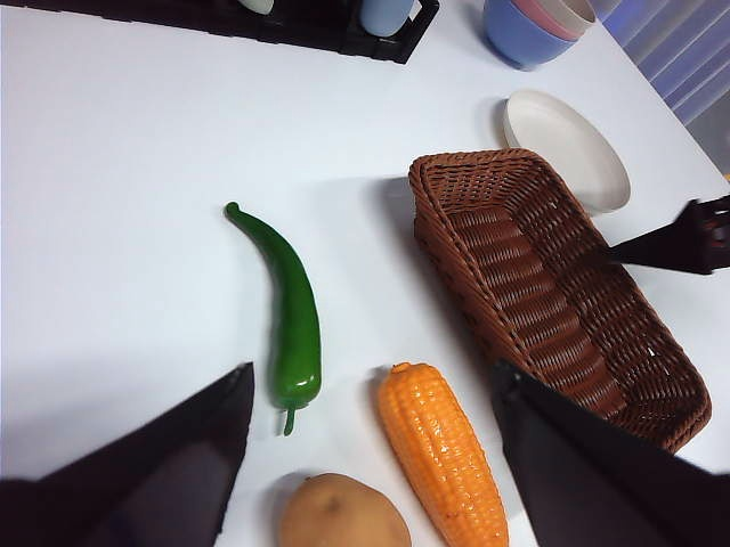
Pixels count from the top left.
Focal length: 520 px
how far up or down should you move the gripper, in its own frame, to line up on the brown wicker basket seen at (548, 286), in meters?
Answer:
down by 0.119 m
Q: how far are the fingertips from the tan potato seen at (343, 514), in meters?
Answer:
~0.162 m
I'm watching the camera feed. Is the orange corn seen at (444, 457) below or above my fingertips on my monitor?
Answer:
below
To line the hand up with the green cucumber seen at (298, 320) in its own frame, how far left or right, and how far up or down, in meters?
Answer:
left by 0.051 m / down by 0.080 m
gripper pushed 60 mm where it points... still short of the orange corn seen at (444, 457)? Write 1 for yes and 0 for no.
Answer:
1
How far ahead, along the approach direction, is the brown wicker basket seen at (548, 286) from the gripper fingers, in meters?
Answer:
~0.361 m
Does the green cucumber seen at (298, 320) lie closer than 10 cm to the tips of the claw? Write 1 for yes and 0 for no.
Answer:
0
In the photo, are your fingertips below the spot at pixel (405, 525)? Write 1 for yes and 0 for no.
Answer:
0
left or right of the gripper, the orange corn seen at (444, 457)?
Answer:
right
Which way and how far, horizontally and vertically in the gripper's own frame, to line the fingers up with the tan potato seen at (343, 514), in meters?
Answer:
left by 0.015 m / down by 0.135 m
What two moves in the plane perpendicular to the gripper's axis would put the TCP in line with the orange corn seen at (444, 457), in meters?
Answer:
right by 0.043 m / down by 0.145 m
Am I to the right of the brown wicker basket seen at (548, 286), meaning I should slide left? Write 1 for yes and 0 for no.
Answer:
0
